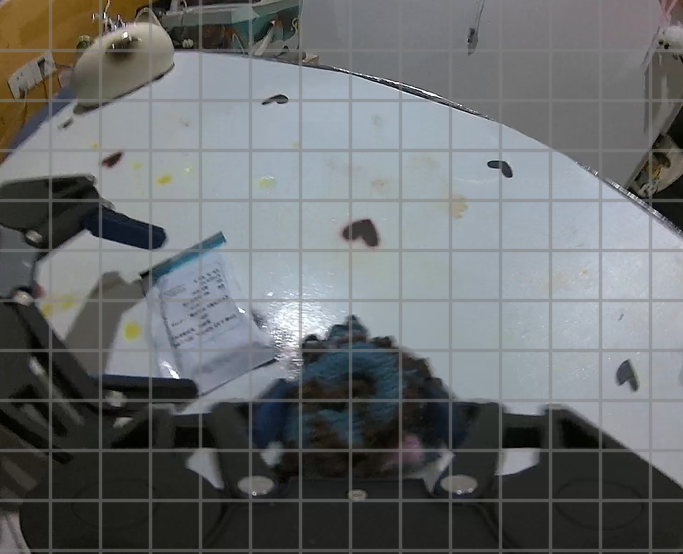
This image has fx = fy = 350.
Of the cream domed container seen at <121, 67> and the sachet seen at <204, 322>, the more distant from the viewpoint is the cream domed container.
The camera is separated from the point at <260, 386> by 18.5 centimetres.
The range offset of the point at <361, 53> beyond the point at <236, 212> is 67.3 centimetres.
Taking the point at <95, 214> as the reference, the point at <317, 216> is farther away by 9.2 centimetres.
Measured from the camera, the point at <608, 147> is 72.5 centimetres away.
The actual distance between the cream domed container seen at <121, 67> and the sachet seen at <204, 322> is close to 45.1 centimetres.
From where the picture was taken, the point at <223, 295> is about 21.2 centimetres away.
